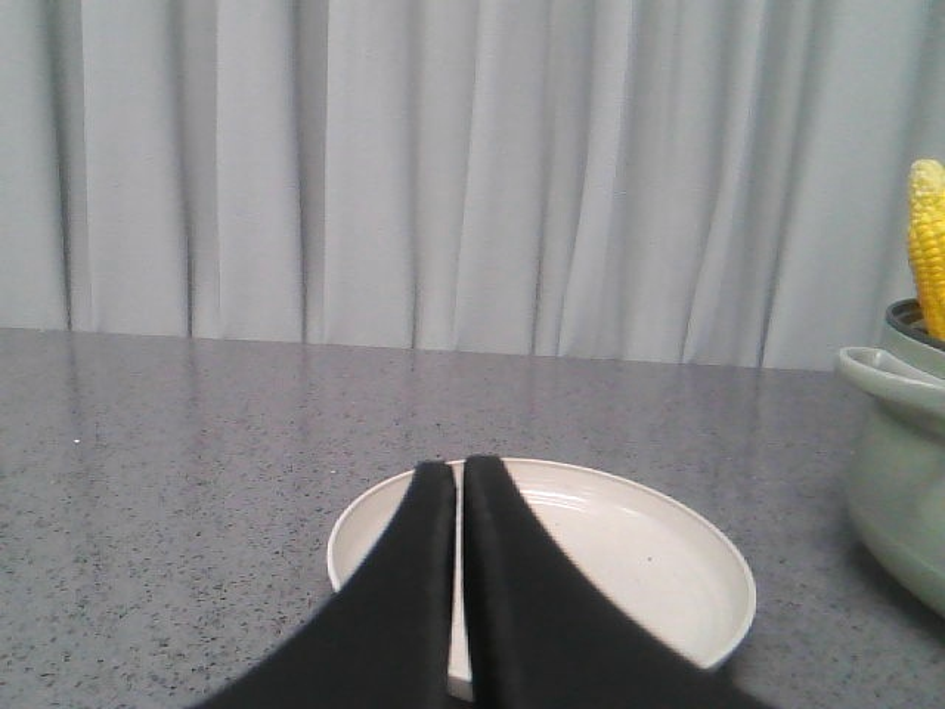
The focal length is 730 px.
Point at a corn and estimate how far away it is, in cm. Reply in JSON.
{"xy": [920, 192], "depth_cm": 37.0}
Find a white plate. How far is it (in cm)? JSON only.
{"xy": [665, 564], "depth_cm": 37.4}
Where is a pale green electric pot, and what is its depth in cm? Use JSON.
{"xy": [897, 471], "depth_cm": 34.9}
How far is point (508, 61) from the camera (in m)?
0.71
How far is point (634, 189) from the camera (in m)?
0.75
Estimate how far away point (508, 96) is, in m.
0.72
